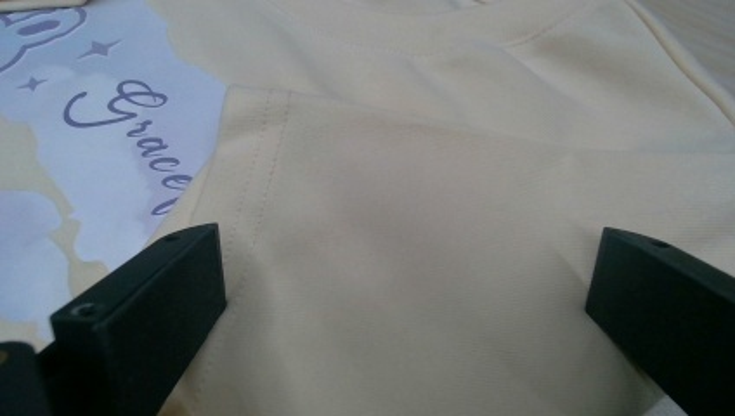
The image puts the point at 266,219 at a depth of 96 millimeters.
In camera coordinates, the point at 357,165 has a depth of 105 millimeters.
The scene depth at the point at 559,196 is 105 millimeters.
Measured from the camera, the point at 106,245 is 92 millimeters away.
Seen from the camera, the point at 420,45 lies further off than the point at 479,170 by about 40 millimeters.
